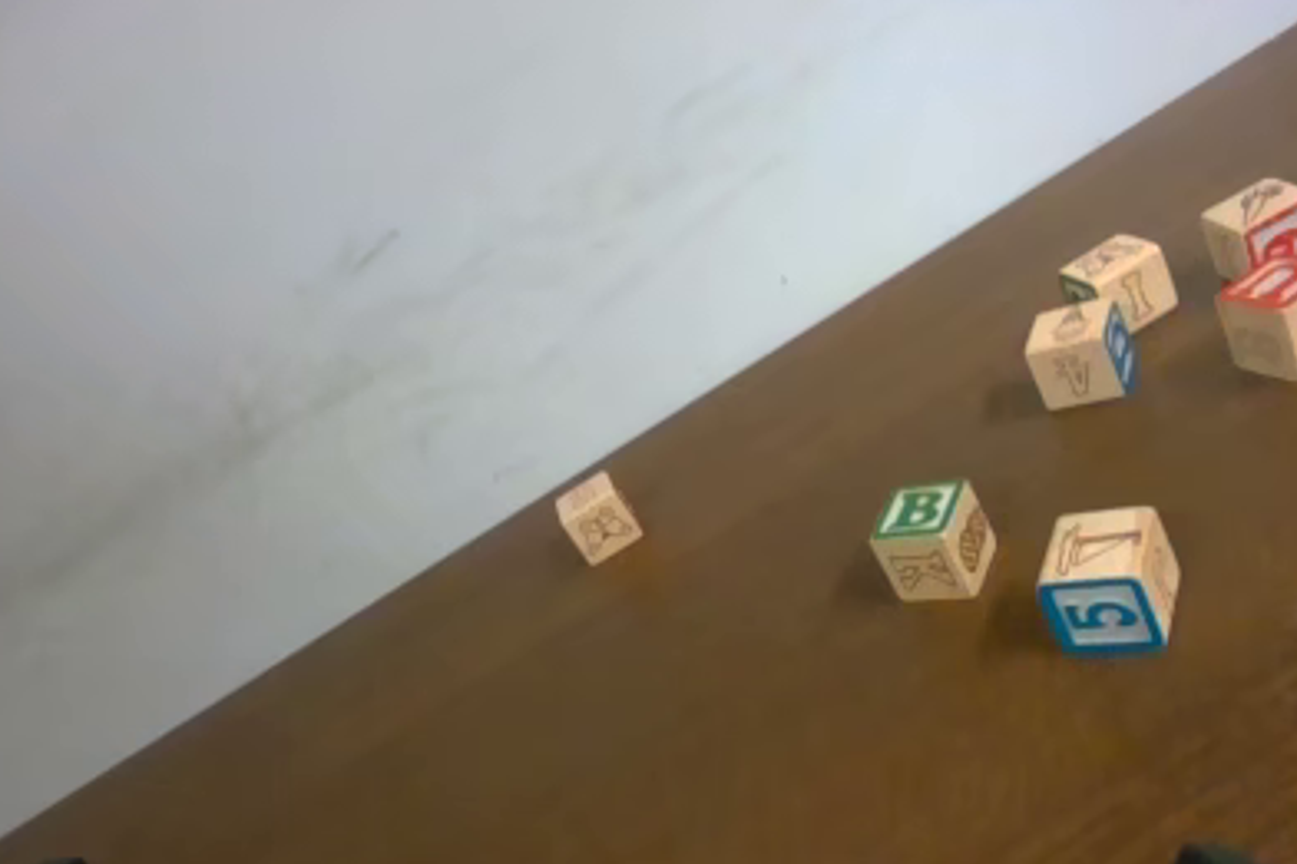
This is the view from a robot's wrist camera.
Question: Tell me: the butterfly block located at column 1113, row 574 or the red-lettered block located at column 1288, row 309, which is nearer the camera?
Answer: the butterfly block

Question: Measured side to side, is the butterfly block located at column 1113, row 574 larger than 79 mm? Yes or no?
Answer: no

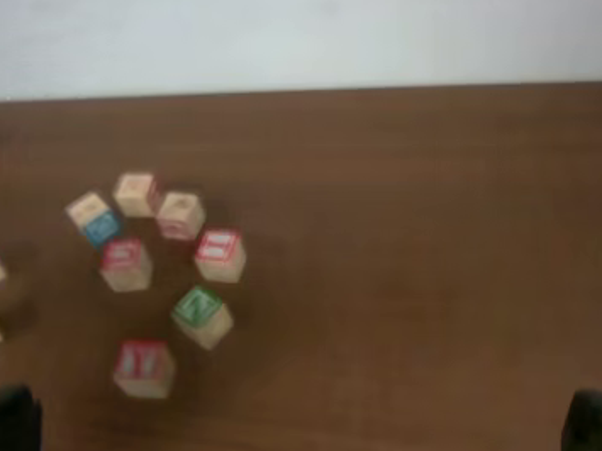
Question: Measured side to side, is the red-lettered block located at column 143, row 368 larger than 80 mm? Yes or no?
Answer: no

